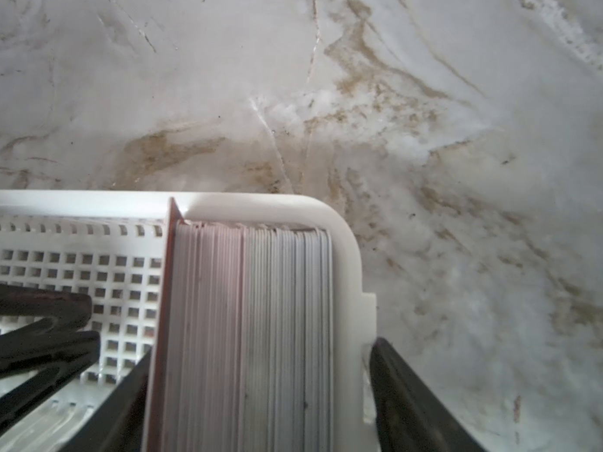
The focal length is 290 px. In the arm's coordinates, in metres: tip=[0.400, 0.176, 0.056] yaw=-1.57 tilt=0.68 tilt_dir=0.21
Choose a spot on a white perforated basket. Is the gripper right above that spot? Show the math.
White perforated basket: at (58, 240)
Spot straight below the gripper: (272, 356)
Gap right in the image ≈ -0.114 m
Gap up in the image ≈ 0.035 m
Image right, in the arm's axes = (cos(yaw), sin(yaw)) = (cos(-1.57), sin(-1.57)) = (0.001, -1.000)
Image up, in the arm's axes = (-sin(yaw), cos(yaw)) = (1.000, 0.001)
Move = gap right × image right + gap up × image up = -0.114 × (0.001, -1.000) + 0.035 × (1.000, 0.001) = (0.035, 0.114) m
Goal = tip + move = (0.400, 0.176) + (0.035, 0.114) = (0.435, 0.290) m
Length of the move = √(0.035² + 0.114²) = 0.119 m
Lined up (within 0.02 m)? 0.119 ≥ 0.02, so no
